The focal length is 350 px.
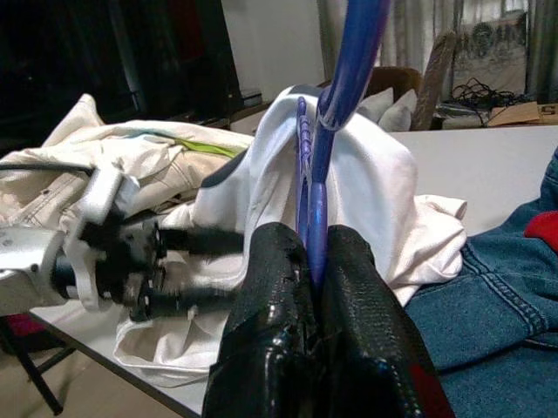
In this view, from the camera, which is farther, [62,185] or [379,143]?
[62,185]

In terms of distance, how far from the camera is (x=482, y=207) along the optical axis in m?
0.41

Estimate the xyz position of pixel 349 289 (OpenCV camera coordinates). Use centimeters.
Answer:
(1.4, 1.6, 6.7)

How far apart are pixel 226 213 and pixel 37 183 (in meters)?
0.44

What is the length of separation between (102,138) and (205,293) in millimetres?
454

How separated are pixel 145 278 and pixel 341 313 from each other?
21.8 cm

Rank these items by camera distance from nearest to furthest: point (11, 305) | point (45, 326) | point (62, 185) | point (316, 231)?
point (316, 231), point (11, 305), point (45, 326), point (62, 185)

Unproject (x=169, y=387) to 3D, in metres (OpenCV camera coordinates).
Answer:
(-0.083, 0.135, 0.260)

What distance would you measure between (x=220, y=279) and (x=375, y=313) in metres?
0.22

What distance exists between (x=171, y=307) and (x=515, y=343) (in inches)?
9.13

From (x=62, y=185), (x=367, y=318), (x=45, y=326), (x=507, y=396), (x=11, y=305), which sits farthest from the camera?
(x=62, y=185)

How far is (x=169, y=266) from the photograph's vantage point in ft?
0.92

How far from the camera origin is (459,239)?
27.8cm

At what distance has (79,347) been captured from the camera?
1.108ft

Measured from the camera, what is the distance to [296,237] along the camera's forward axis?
0.277 feet

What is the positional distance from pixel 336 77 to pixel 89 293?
23.2 cm

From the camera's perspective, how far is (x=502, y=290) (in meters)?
0.24

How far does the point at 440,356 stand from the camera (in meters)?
0.22

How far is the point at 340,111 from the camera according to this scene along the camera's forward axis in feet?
0.22

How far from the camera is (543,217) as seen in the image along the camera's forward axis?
0.928 feet

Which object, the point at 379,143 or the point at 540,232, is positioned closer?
the point at 379,143

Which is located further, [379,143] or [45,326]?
[45,326]

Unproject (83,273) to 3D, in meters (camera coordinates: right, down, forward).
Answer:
(-0.129, 0.044, 0.227)
